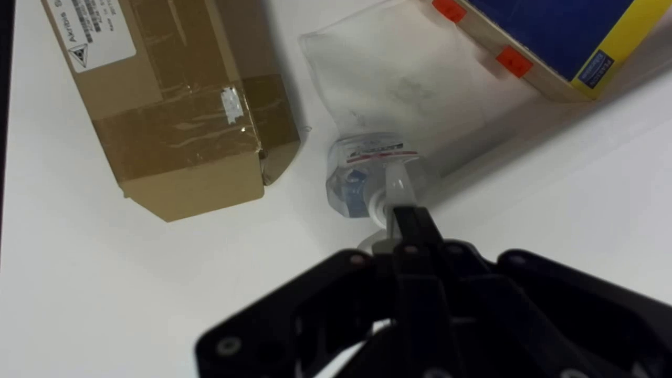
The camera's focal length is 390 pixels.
Let me know the depth of the point at 207,263. Answer: 370 mm.
Let me know the depth of the point at 273,128. Answer: 288 mm.
Let me know the depth of the point at 272,98. Answer: 288 mm.
